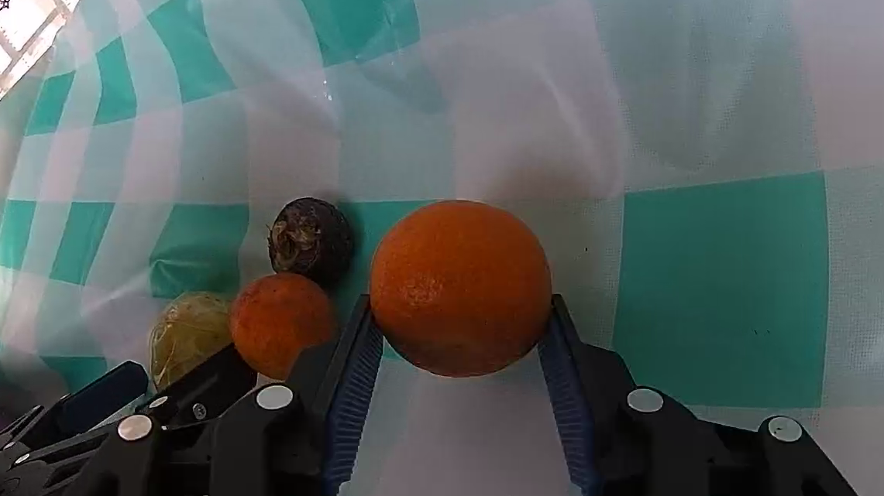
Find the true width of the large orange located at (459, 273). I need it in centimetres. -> 4.0 cm.
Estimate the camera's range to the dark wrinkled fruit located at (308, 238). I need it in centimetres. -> 16.5 cm.
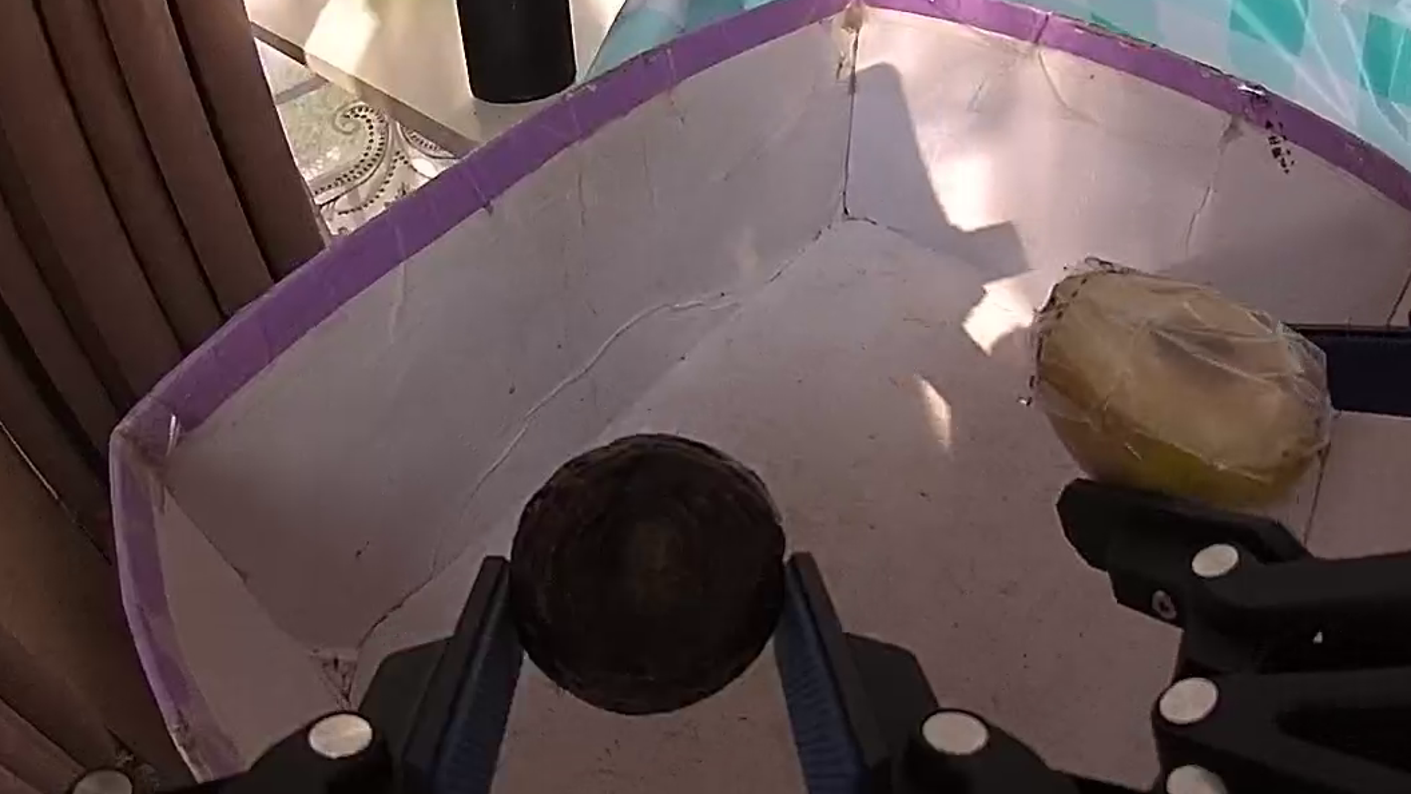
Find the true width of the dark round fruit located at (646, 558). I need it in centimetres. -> 3.7 cm.
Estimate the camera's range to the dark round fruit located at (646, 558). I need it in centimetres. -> 10.9 cm.
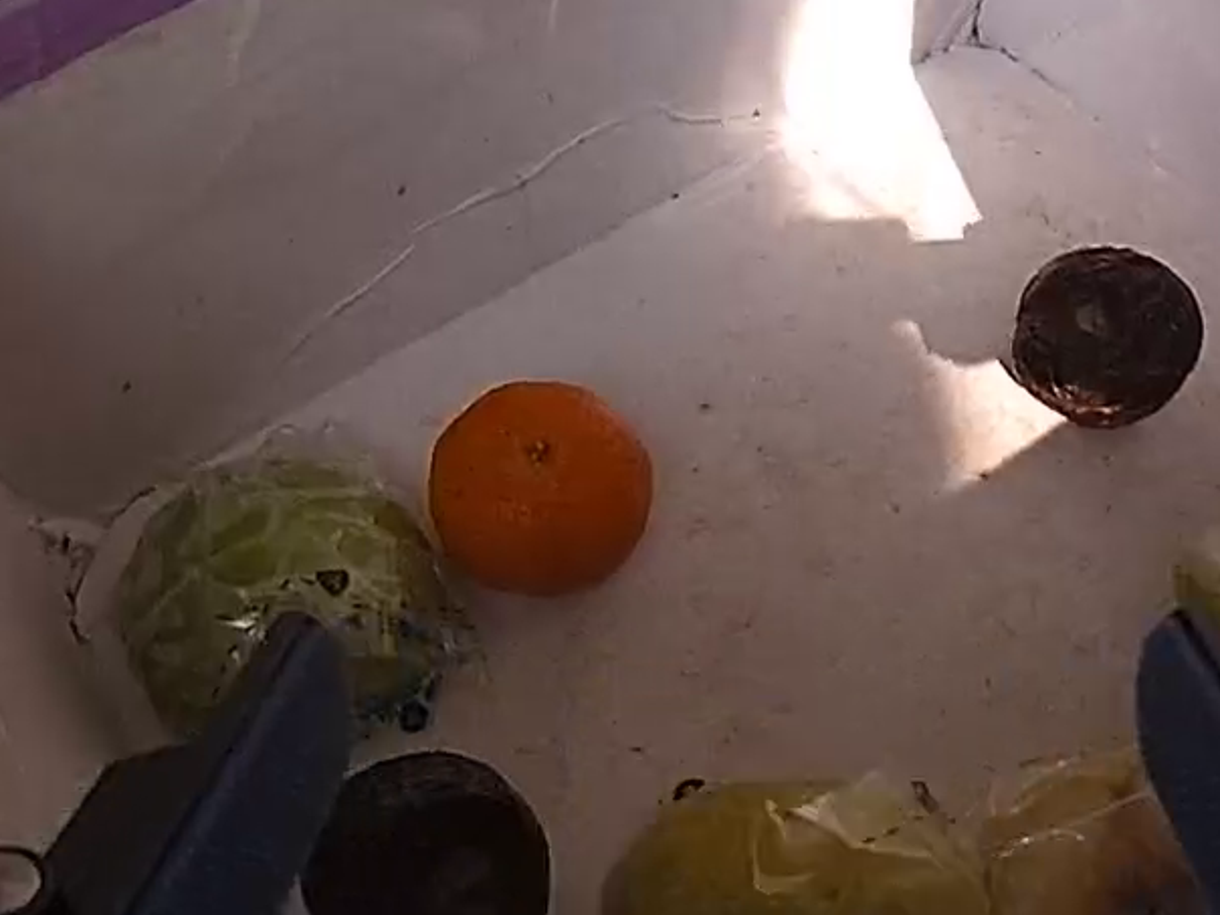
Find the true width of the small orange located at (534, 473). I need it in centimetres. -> 4.1 cm.
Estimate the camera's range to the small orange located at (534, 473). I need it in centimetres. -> 21.6 cm.
